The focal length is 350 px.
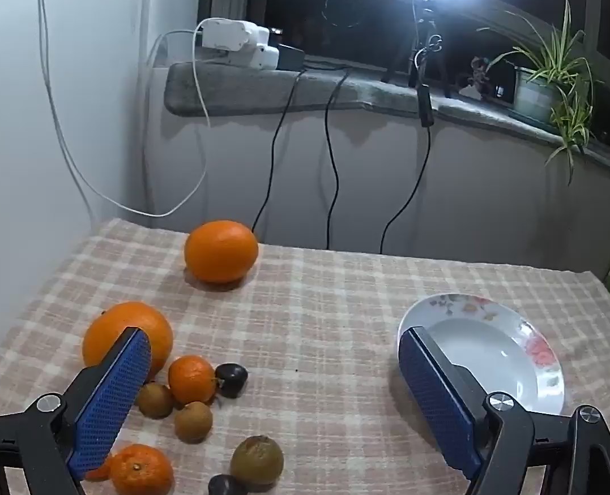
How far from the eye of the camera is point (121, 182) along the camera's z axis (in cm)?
47.9

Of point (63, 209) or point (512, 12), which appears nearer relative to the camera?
point (63, 209)

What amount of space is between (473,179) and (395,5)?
0.90 m

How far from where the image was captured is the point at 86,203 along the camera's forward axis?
1.238ft

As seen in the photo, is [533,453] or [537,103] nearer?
[533,453]

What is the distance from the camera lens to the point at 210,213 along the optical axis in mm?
606

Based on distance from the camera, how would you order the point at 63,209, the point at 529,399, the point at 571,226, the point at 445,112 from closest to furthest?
the point at 529,399
the point at 63,209
the point at 445,112
the point at 571,226

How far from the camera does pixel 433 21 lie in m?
0.53

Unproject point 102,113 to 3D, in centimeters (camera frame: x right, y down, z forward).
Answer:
(-26.3, -17.6, 37.9)

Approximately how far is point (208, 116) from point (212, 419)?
0.43 metres

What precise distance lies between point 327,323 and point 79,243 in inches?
12.17

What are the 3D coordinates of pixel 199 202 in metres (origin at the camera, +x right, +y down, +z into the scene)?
(-0.186, -0.079, 0.595)

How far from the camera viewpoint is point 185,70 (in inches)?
18.31

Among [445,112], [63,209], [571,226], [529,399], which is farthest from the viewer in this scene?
[571,226]

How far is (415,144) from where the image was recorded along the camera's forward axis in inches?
21.55

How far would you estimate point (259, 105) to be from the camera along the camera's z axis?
0.50m

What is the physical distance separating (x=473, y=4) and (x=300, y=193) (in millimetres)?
1131

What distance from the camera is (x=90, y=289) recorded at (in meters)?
0.30

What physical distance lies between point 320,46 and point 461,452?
134.6 centimetres

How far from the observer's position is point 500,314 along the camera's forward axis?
32.6 centimetres

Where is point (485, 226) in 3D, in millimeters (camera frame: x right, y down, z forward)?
(364, -39, 637)

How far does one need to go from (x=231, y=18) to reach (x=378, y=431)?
1253 mm

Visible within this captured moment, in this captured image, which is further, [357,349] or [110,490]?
[357,349]
